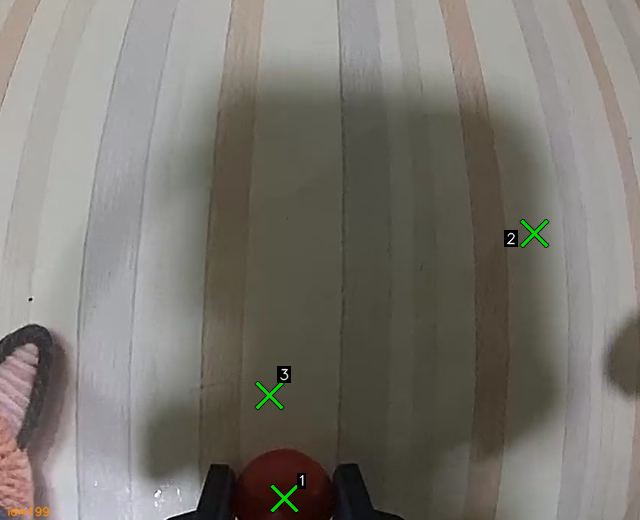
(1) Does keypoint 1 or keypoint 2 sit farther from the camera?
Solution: keypoint 2
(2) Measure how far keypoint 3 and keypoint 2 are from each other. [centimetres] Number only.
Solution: 10.8
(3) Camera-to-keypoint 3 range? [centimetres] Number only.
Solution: 12.5
